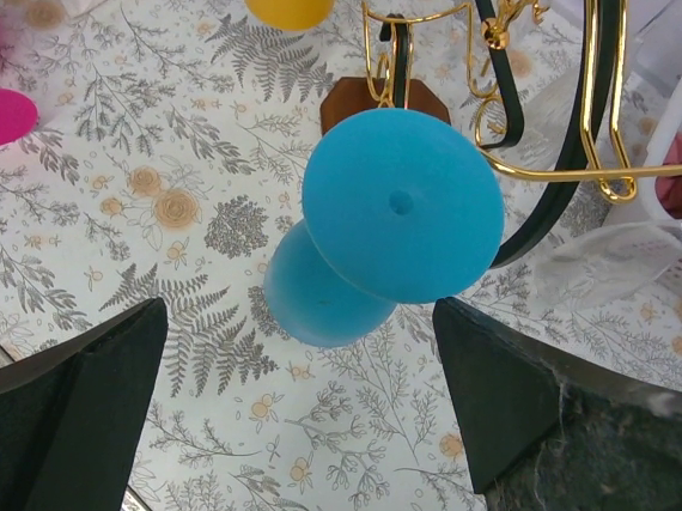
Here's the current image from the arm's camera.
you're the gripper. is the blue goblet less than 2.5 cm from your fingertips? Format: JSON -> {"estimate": false}
